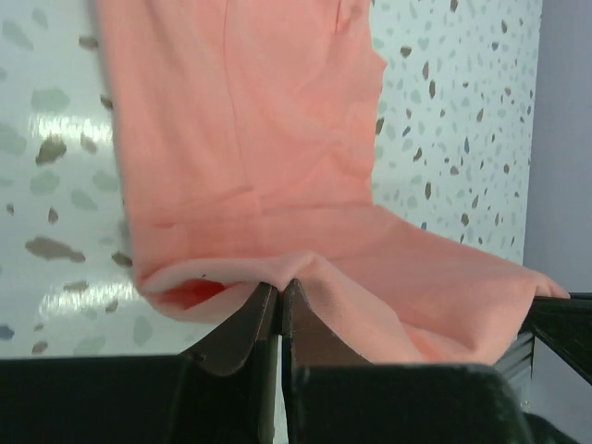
- pixel (49, 212) z-depth: 21.2 centimeters
- range to pixel (437, 162): 44.3 centimeters
- farther from viewpoint pixel (161, 108) vs pixel (444, 164): pixel (444, 164)
- viewer distance to pixel (203, 252): 26.3 centimeters
- depth at pixel (421, 139): 41.9 centimeters
